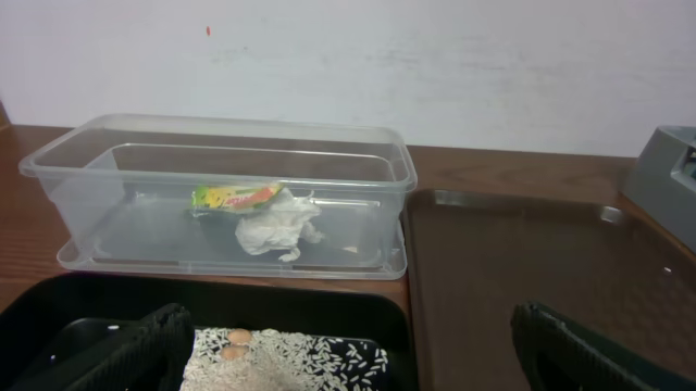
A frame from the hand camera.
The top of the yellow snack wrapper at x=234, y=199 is 3 inches above the tabletop.
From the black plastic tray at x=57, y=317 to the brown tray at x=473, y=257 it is 15 inches.
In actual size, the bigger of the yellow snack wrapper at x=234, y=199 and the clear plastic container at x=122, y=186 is the clear plastic container.
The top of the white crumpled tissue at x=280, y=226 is 3 inches above the tabletop.
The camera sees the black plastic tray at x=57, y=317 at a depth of 10 inches.
